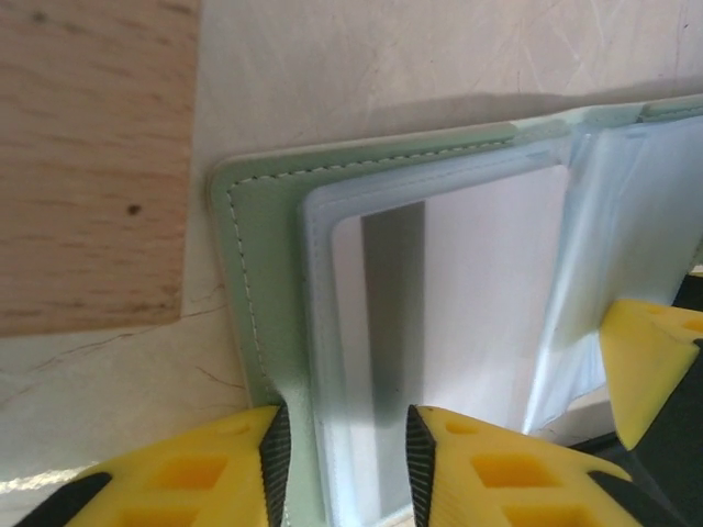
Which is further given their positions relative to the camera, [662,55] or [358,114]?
[662,55]

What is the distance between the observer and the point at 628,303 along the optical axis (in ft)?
0.421

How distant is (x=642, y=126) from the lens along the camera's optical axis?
10.6 centimetres

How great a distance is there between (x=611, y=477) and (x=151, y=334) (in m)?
0.074

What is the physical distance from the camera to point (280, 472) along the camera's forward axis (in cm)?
8.2

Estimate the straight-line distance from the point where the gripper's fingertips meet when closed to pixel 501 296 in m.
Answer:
0.049

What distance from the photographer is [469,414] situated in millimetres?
121

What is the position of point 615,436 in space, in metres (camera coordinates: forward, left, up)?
(0.199, -0.126, -0.080)

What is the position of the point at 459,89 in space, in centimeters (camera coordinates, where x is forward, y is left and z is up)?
(8.1, -2.2, 3.3)

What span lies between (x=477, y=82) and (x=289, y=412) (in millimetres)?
77

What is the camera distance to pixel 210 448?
0.228ft

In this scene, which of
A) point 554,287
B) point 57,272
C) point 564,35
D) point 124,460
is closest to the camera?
point 57,272

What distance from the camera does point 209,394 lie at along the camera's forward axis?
0.276ft

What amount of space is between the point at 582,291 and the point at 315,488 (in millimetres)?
92

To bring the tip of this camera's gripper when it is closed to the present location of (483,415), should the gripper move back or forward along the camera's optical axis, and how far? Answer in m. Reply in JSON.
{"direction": "forward", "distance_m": 0.033}

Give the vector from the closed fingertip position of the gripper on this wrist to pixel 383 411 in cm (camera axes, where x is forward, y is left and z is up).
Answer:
(1.0, -0.8, 0.0)

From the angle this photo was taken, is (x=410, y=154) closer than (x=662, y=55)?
Yes

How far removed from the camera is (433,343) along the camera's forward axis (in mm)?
101

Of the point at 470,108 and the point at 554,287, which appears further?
the point at 554,287

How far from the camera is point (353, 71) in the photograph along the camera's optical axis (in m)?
0.070

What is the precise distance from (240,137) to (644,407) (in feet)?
0.384

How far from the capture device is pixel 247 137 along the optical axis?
0.219 ft

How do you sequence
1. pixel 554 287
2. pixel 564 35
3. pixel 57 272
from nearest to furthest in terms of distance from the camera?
pixel 57 272, pixel 564 35, pixel 554 287

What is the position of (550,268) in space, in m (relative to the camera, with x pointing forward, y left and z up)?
(0.113, -0.054, -0.001)

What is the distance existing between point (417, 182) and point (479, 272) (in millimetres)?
30

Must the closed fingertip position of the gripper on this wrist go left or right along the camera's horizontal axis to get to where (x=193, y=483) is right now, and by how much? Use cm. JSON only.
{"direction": "left", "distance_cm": 2.6}

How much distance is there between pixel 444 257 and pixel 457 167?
0.019 meters
